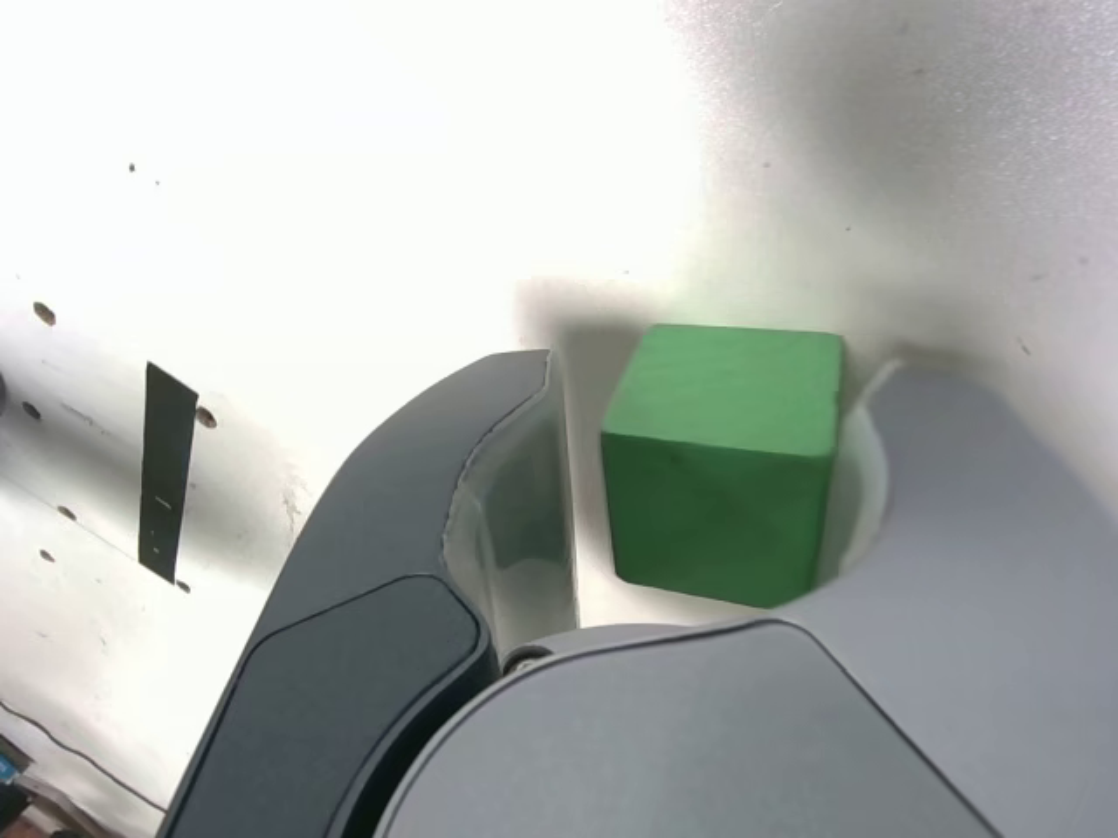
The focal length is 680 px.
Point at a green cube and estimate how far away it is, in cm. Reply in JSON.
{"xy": [725, 460], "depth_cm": 11.1}
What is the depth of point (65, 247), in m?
0.20
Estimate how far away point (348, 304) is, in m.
0.18
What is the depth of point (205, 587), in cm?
31.6
